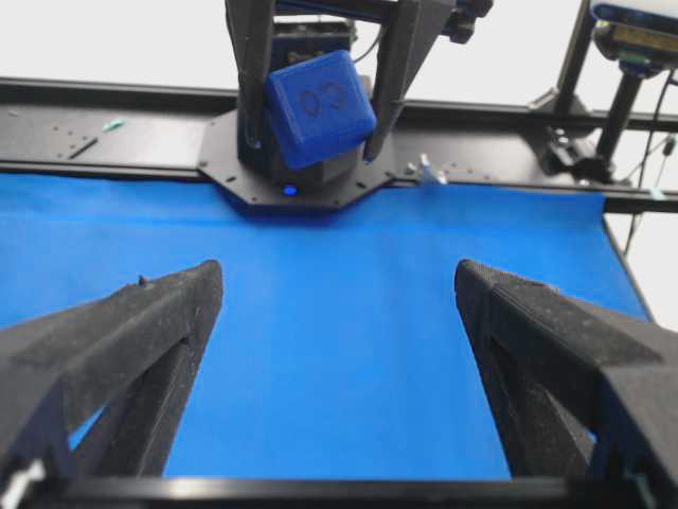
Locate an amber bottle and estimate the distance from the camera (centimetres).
I can't see the amber bottle here.
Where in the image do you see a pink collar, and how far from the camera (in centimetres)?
I can't find the pink collar in this picture.
Do you have the black frame rail in sight?
Yes
